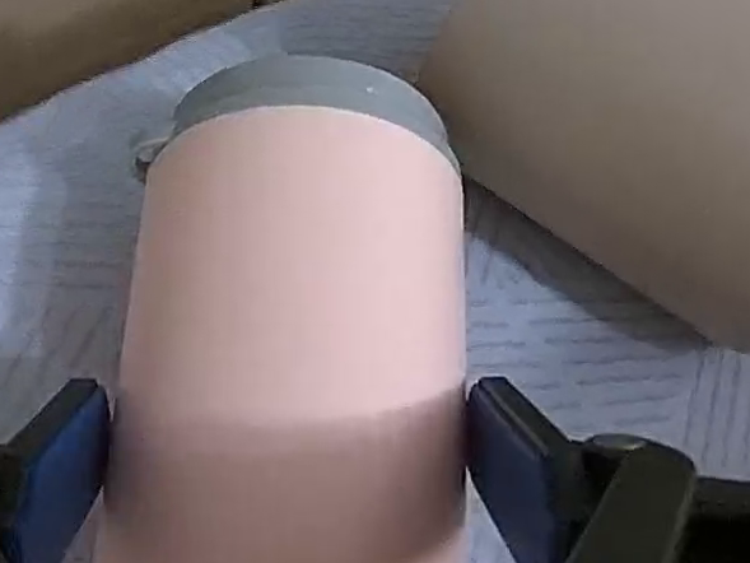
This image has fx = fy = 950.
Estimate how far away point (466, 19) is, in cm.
18.5
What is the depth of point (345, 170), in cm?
14.9
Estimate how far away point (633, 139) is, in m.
0.176
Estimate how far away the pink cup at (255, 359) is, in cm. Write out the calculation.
True span ≈ 5.3 cm
Endpoints: (120, 359), (465, 359)
Span in the image = 465 - 120 = 345 px
Distance from the camera = focal length * true span / span in the image = 950 * 5.3 / 345 = 14.6 cm
